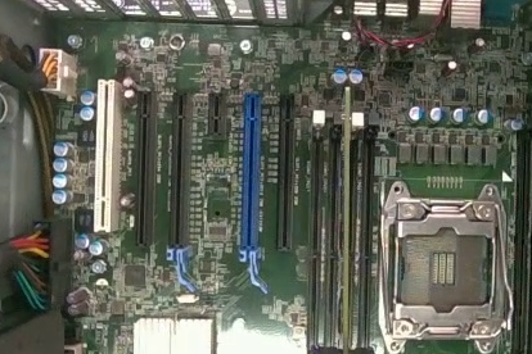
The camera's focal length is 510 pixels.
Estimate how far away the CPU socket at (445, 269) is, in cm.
30.2
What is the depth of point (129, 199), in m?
0.290
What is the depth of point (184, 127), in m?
0.293
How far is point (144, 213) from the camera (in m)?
0.287
